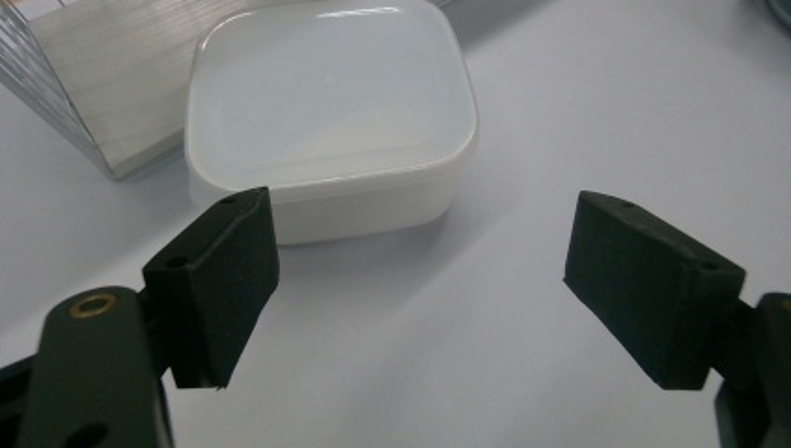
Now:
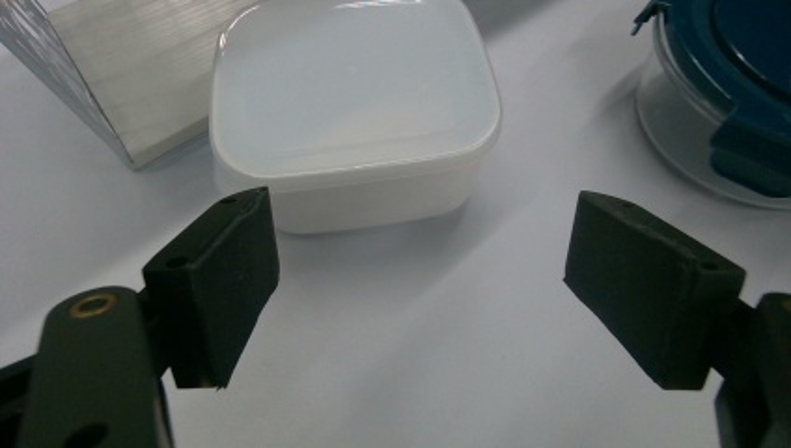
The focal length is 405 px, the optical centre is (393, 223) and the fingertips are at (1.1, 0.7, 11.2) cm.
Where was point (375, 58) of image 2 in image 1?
[354, 68]
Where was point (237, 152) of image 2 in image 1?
[213, 165]
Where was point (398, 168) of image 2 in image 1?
[376, 180]
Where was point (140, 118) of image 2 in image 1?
[121, 128]
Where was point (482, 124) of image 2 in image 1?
[460, 134]
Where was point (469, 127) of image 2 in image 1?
[447, 138]
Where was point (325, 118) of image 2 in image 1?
[302, 130]
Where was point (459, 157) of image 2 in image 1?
[438, 168]
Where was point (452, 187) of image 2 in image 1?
[433, 197]
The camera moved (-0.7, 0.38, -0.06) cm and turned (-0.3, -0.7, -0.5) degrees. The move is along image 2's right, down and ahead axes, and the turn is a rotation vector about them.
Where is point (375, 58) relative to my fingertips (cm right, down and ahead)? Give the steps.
Match in image 1: (354, 68)
Lens distortion: small
Without the rotation = (354, 68) rotated by (0.3, 0.7, 0.5) degrees = (360, 65)
Disparity in x = 360 - 375 = -15 px
Pixels from centre = 360 - 393 = -33 px
Depth = (focal length · move right - pixels from centre · move ahead) / disparity = (405 · (-0.7) - (-33) · (-0.06)) / (-15) = (-283.5 - 1.98) / (-15) = -285.48 / (-15) = 19.0 cm
Right of the camera = (x - centre x) · depth / focal length = (375 - 393) · 19.0 / 405 = -0.8 cm
Down from the camera = (y - centre y) · depth / focal length = (58 - 223) · 19.0 / 405 = -7.7 cm
Offset = (right, down, depth) - fingertips = (-0.8, -7.7, 19.0) - (1.1, 0.7, 11.2) = (-1.9, -8.4, 7.8) cm
Is that point where the fingertips would close? no
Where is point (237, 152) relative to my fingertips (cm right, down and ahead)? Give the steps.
Match in image 1: (213, 165)
Lens distortion: small
Without the rotation = (213, 165) rotated by (0.3, 0.7, 0.5) degrees = (219, 162)
Disparity in x = 219 - 237 = -18 px
Pixels from centre = 219 - 393 = -174 px
Depth = (focal length · move right - pixels from centre · move ahead) / disparity = (405 · (-0.7) - (-174) · (-0.06)) / (-18) = (-283.5 - 10.44) / (-18) = -293.94 / (-18) = 16.3 cm
Right of the camera = (x - centre x) · depth / focal length = (237 - 393) · 16.3 / 405 = -6.3 cm
Down from the camera = (y - centre y) · depth / focal length = (152 - 223) · 16.3 / 405 = -2.9 cm
Offset = (right, down, depth) - fingertips = (-6.3, -2.9, 16.3) - (1.1, 0.7, 11.2) = (-7.4, -3.6, 5.1) cm
Is that point where the fingertips would close? no
